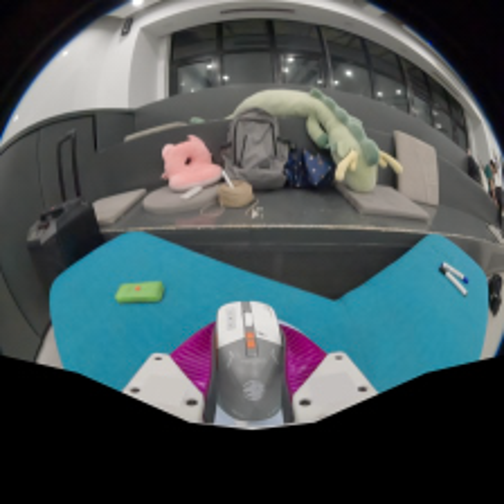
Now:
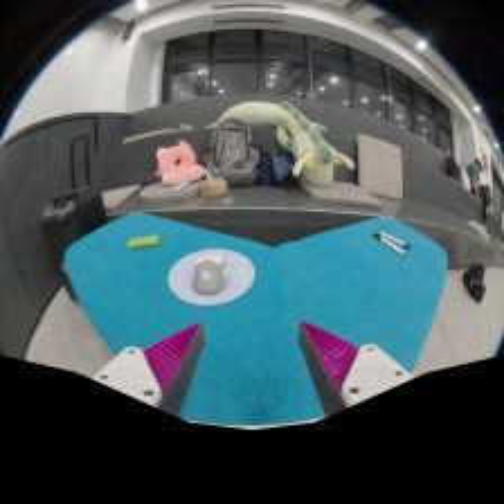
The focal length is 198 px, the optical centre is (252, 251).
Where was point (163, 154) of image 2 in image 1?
[170, 152]
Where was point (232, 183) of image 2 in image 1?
[257, 187]
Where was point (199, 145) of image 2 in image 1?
[214, 140]
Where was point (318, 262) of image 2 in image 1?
[395, 328]
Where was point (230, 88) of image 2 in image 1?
[243, 80]
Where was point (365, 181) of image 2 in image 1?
[405, 185]
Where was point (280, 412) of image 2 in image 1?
out of view
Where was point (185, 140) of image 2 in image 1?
[197, 135]
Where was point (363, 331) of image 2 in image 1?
hidden
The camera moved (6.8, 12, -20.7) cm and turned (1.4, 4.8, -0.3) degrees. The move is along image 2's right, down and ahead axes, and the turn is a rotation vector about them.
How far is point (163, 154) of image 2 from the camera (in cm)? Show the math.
Same point in image 1: (170, 152)
Lens distortion: too large to triangulate
Depth ≈ 105.9 cm
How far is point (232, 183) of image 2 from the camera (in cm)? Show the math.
Same point in image 1: (257, 187)
Lens distortion: small
Without the rotation = (257, 187) rotated by (-1.4, -4.8, 0.3) degrees = (241, 192)
Parallax in x = 241 - 232 = 9 px, too small to triangulate
Depth ≈ 114.1 cm
